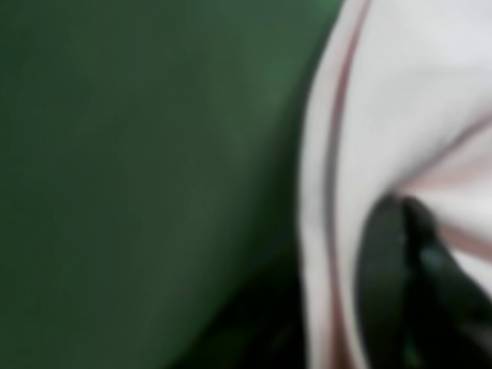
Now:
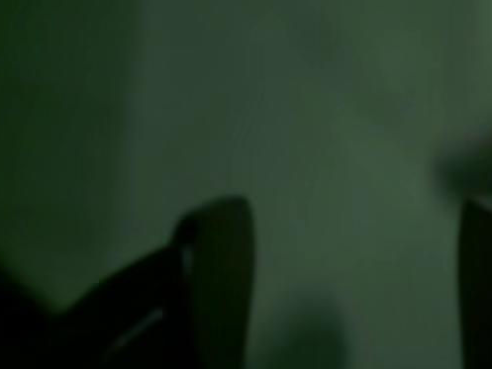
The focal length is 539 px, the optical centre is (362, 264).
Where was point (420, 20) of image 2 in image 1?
[161, 47]
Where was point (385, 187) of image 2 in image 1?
[161, 192]
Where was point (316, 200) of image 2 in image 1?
[103, 217]
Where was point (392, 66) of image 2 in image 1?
[145, 91]
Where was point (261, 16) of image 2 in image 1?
[23, 75]
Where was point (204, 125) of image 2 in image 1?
out of view
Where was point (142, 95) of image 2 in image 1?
out of view
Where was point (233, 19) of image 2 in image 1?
out of view
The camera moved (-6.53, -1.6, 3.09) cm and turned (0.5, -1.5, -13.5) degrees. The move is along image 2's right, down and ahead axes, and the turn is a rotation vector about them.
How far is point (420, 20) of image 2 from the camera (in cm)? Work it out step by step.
In image 1: (161, 47)
Lens distortion: small
Corrected for the turn = (161, 47) rotated by (-0.5, 1.5, 13.5) degrees = (232, 15)
Disparity in x = 232 − 420 = -188 px
Pixels from centre = 232 − 362 = -130 px
Depth = (focal length × move right − pixels from centre × move ahead) ÷ disparity = (539 × (-6.53) − (-130) × 3.09) ÷ (-188) = (-3519.67 − (-401.7)) ÷ (-188) = -3117.97 ÷ (-188) = 16.6 cm
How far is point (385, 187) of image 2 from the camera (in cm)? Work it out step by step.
In image 1: (161, 192)
Lens distortion: small
Corrected for the turn = (161, 192) rotated by (-0.5, 1.5, 13.5) degrees = (199, 155)
Disparity in x = 199 − 385 = -186 px
Pixels from centre = 199 − 362 = -163 px
Depth = (focal length × move right − pixels from centre × move ahead) ÷ disparity = (539 × (-6.53) − (-163) × 3.09) ÷ (-186) = (-3519.67 − (-503.67)) ÷ (-186) = -3016 ÷ (-186) = 16.2 cm
